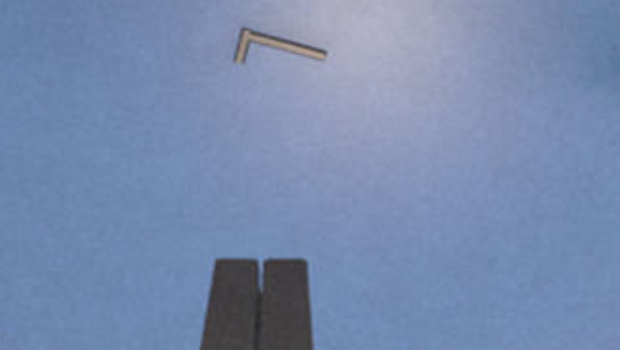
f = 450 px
Please report the distance between the lens and the hex key seen at column 276, row 44. [centimetres] Use a full sentence.
The range from the camera to the hex key seen at column 276, row 44 is 35.9 centimetres.
Distance of pixel column 310, row 29 from the lens (centimetres)? Use a full sentence.
The depth of pixel column 310, row 29 is 36.3 centimetres.
Is the gap between the camera and pixel column 188, row 159 smaller than 60 centimetres? Answer yes or no.
yes
Give me the direct distance from pixel column 239, row 161 to pixel column 188, row 159. [centimetres] Use a full sentence.
Measured point to point, pixel column 239, row 161 and pixel column 188, row 159 are 4.9 centimetres apart.
What's the distance from my viewpoint to pixel column 87, row 210 (centimetres)? Use a full sentence.
In camera coordinates, pixel column 87, row 210 has a depth of 43.7 centimetres.
